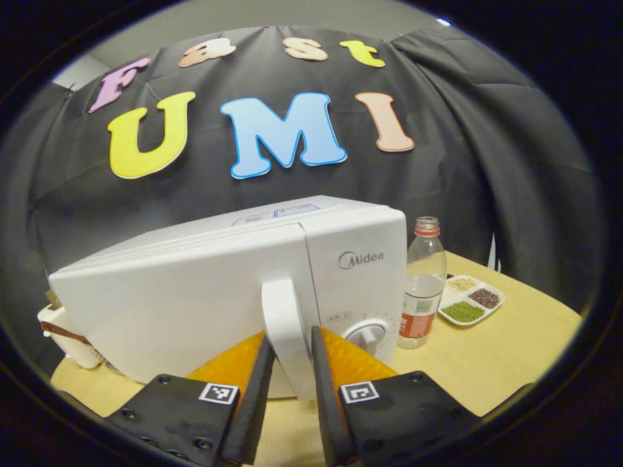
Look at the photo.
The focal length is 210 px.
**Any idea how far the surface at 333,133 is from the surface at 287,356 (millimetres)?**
Close to 707 millimetres.

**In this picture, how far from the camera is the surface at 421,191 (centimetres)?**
Close to 67.9 centimetres.

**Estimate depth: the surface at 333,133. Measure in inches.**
Roughly 24.7 inches from the viewpoint.

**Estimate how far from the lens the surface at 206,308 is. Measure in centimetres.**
Estimated at 13.2 centimetres.

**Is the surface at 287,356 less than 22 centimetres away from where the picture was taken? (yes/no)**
yes

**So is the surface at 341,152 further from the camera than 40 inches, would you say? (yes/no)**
no

